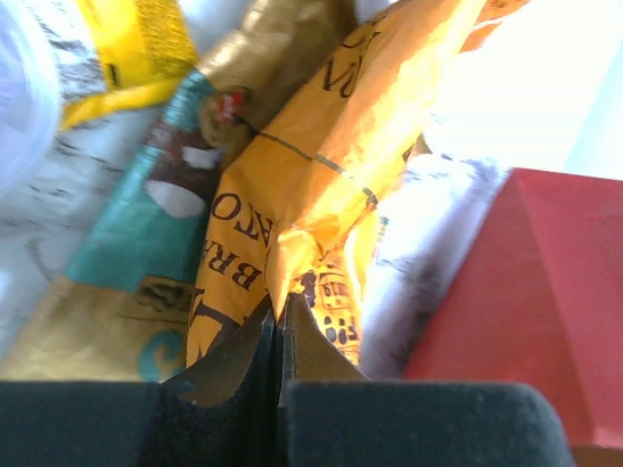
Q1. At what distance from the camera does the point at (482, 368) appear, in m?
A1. The point at (482, 368) sits about 0.337 m away.

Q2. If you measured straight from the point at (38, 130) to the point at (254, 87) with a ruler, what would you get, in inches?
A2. It's about 3.8 in.

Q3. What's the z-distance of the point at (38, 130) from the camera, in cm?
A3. Looks like 11.1 cm.

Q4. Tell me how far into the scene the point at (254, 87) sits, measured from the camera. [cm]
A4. Around 18.8 cm.

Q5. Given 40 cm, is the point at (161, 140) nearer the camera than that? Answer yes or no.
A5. Yes.

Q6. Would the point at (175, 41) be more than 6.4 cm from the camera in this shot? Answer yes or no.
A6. Yes.

